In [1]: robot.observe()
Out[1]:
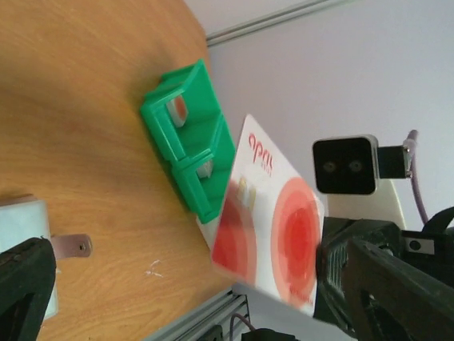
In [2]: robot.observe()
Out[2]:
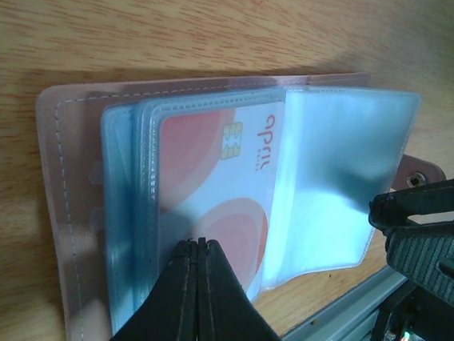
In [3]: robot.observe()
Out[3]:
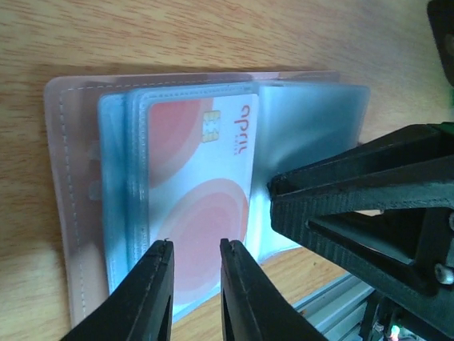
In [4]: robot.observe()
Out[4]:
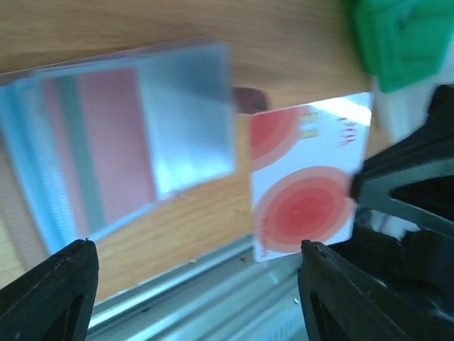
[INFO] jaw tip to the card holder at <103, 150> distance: 9.5 cm
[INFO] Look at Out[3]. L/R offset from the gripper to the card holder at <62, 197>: left by 4.2 cm
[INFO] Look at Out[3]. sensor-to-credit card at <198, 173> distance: 11.3 cm
